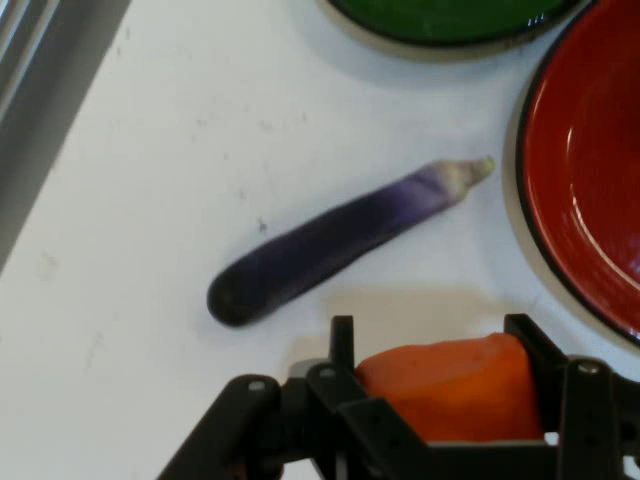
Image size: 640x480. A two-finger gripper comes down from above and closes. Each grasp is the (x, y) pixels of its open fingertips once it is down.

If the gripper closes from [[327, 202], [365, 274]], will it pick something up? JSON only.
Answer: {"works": true}

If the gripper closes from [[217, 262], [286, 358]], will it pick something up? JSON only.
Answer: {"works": false, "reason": "off_balance"}

